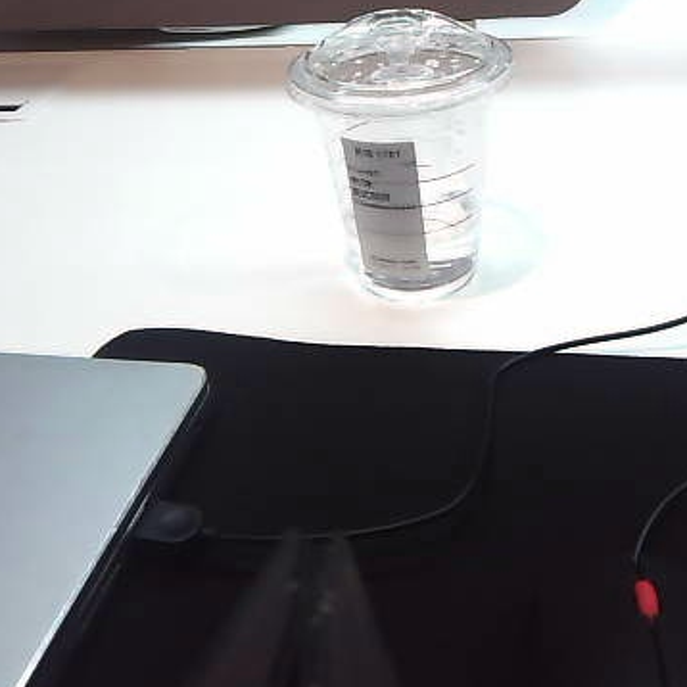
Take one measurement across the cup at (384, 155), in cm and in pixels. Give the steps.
Actual size ≈ 12.5 cm
Opposite edges: (362, 282), (410, 10)
Apparent size = √((410 - 362)² + (282 - 10)²) = 276 px
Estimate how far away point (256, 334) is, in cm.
38.7
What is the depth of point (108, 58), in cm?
73.9
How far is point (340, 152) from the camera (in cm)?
36.3
